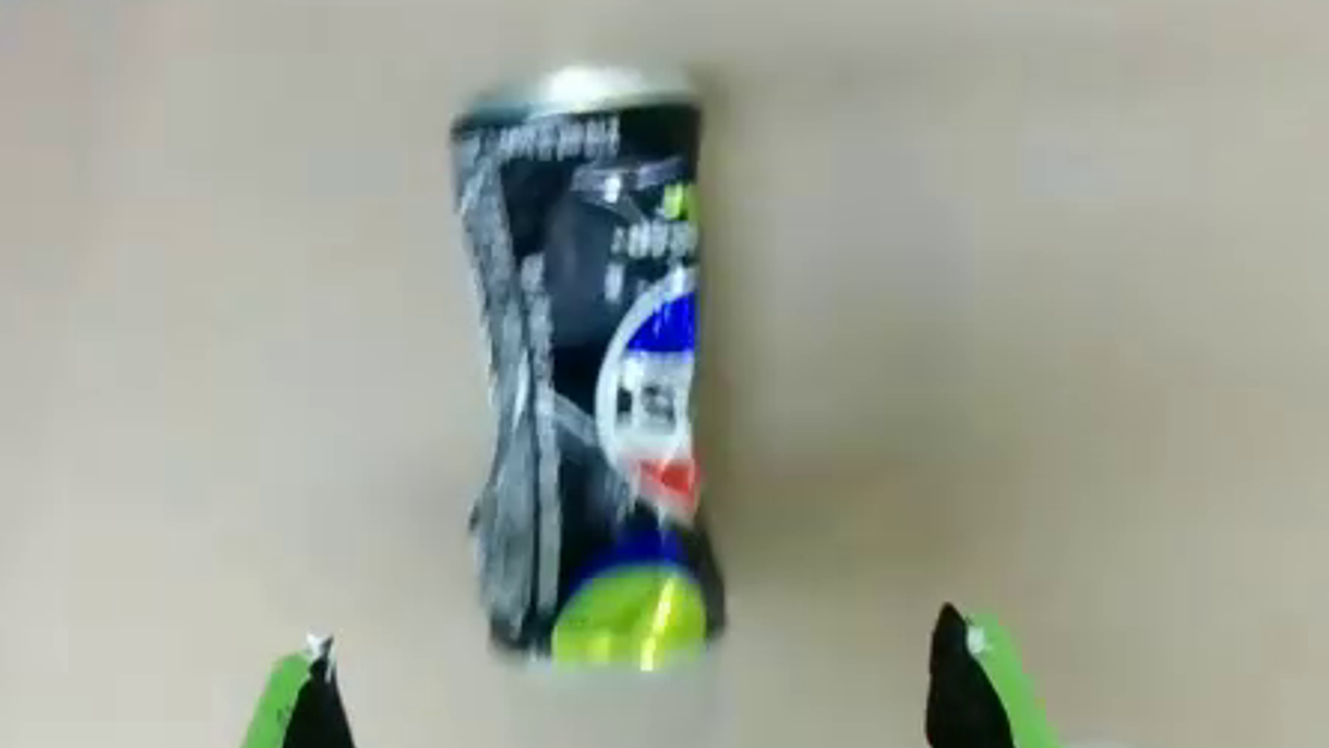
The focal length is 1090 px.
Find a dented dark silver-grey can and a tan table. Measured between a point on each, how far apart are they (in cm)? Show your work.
Dented dark silver-grey can: at (591, 394), depth ≈ 20.1 cm
Tan table: at (1190, 269), depth ≈ 21.7 cm
Gap across the image ≈ 13.7 cm
Depth gap = 21.7 - 20.1 = 1.6 cm
Total distance = √(gap across the image² + depth gap²) = √(13.7² + 1.6²) = 13.8 cm
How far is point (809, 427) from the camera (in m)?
0.237
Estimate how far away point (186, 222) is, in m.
0.257
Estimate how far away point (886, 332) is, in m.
0.231
